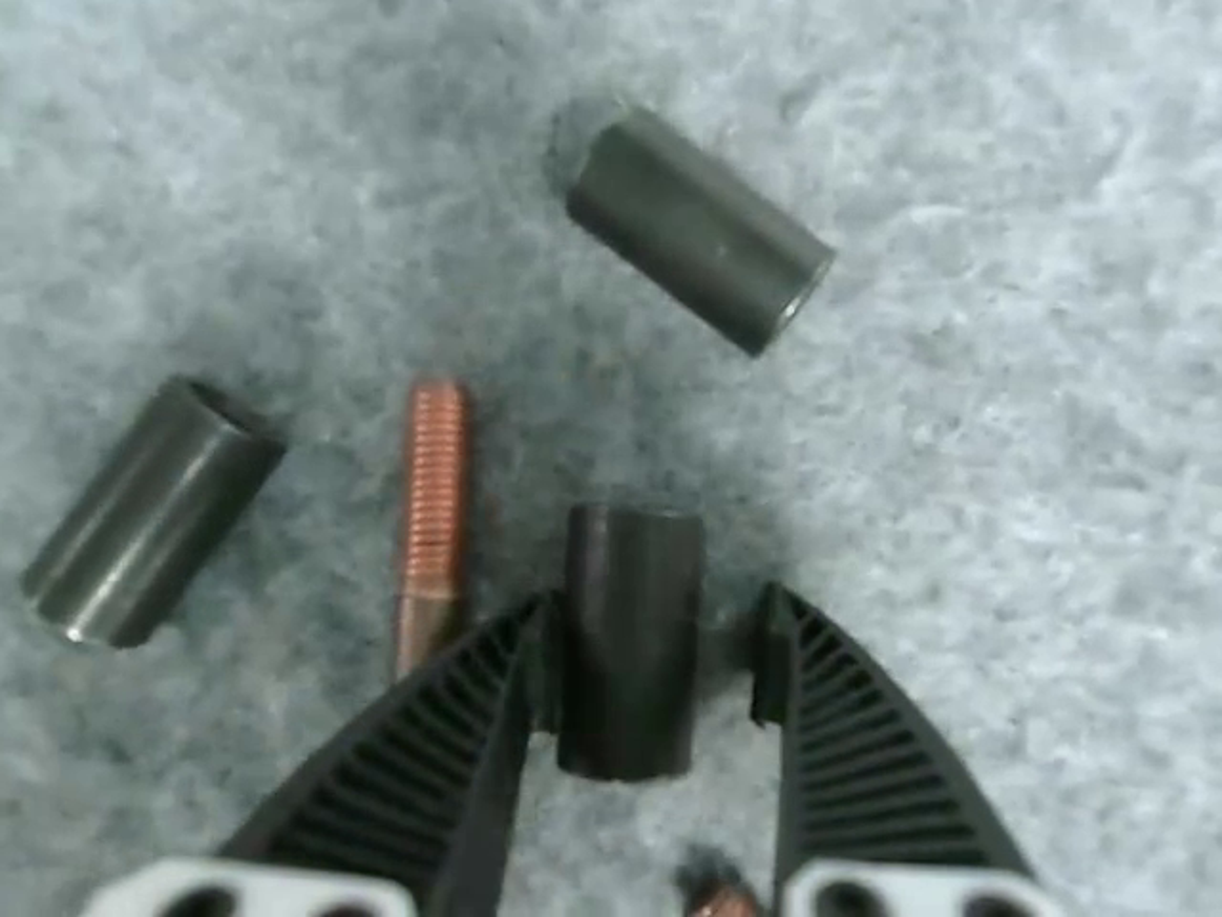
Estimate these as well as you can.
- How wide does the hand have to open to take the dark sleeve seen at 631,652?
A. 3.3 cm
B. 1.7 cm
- B. 1.7 cm
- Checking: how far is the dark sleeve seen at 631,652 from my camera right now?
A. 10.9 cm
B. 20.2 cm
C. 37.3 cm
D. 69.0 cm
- A. 10.9 cm
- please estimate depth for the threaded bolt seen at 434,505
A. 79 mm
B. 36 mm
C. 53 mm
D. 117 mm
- D. 117 mm
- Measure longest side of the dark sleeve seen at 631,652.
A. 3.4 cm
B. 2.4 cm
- A. 3.4 cm
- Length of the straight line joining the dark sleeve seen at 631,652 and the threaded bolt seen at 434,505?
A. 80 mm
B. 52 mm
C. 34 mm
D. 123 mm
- C. 34 mm
